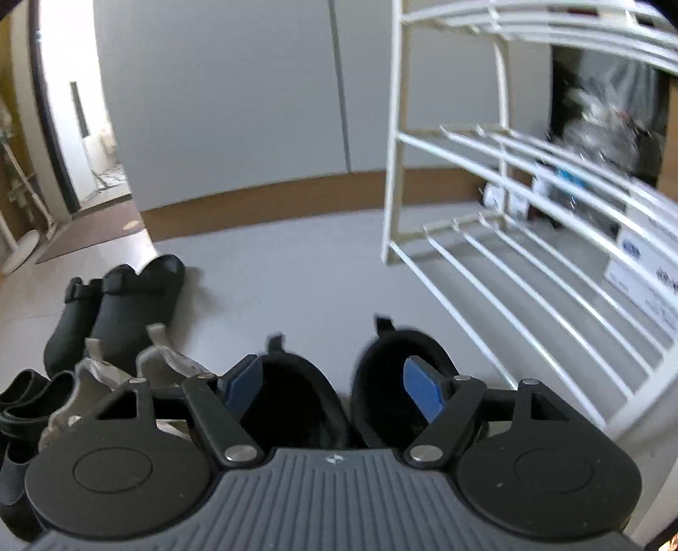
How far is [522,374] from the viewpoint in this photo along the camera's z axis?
1.010ft

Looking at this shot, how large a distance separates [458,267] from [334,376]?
227mm

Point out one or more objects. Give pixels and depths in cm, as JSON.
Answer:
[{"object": "black knit sneakers", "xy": [304, 399], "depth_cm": 24.2}]

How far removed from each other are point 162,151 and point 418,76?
51.9 cm

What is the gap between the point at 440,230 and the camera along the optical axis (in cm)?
50.4

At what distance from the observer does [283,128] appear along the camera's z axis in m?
0.529

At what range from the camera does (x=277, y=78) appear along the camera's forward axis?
1.530 feet

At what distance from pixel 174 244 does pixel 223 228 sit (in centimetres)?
12.2

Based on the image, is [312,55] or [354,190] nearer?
[312,55]

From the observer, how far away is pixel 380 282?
0.469 metres

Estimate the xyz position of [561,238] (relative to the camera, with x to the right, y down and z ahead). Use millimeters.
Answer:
(459, -100, 521)

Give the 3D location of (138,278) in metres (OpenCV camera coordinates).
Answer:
(-0.291, -0.014, 0.394)

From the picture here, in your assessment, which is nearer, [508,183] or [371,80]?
[508,183]

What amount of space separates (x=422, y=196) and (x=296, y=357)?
1.715 ft

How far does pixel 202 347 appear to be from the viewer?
391 mm

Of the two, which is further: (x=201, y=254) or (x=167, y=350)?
(x=201, y=254)

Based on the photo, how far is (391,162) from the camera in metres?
0.403

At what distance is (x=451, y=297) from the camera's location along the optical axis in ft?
1.390
